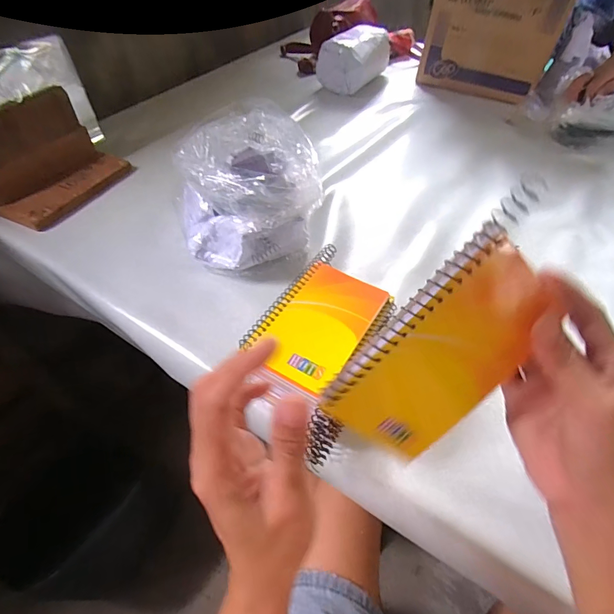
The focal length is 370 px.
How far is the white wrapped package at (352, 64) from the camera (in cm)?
91.6
